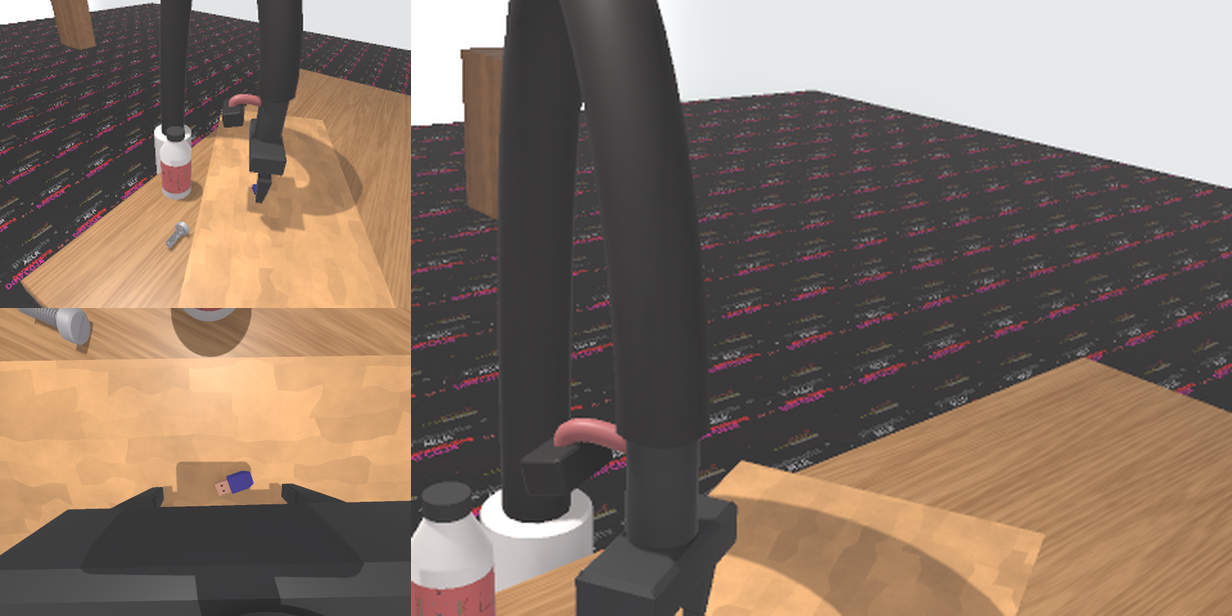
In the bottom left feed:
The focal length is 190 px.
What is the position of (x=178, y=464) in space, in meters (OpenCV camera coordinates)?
(-0.024, 0.002, 0.172)

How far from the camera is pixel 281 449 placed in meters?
0.166

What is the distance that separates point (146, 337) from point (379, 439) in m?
0.211

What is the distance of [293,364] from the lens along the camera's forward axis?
0.149 meters

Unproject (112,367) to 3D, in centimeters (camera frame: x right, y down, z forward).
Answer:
(-7.5, -7.6, 15.2)

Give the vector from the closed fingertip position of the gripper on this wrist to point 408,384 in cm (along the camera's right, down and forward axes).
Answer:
(15.0, -8.4, 1.1)

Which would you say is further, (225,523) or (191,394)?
(191,394)

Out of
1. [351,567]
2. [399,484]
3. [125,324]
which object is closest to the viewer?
[351,567]

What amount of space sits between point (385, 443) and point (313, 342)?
0.107 meters

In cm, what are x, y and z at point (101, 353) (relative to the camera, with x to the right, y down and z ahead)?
(-8.3, -8.7, 15.0)

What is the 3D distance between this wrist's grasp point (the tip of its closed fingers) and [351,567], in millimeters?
104

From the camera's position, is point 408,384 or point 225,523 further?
point 408,384

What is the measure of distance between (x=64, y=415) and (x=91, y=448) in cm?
3.4

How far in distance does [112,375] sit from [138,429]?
4.7cm

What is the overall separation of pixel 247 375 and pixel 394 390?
11.9 cm

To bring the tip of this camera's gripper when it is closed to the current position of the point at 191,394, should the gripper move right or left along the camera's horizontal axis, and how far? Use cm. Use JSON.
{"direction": "left", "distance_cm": 2.4}

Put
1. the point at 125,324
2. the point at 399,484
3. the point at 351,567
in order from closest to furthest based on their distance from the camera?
the point at 351,567, the point at 125,324, the point at 399,484

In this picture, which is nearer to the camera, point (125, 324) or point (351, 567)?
point (351, 567)

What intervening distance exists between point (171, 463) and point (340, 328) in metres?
0.170

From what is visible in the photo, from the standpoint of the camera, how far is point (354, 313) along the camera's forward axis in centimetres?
14.0

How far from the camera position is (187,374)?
152mm

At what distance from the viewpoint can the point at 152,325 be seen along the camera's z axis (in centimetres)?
14.4

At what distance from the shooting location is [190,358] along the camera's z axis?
0.491 ft

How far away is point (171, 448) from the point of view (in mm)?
168

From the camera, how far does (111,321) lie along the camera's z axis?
14.4 cm

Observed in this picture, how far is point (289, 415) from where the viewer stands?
0.159m

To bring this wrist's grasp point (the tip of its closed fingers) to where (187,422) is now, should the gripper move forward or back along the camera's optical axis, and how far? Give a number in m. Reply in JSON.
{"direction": "forward", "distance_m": 0.022}
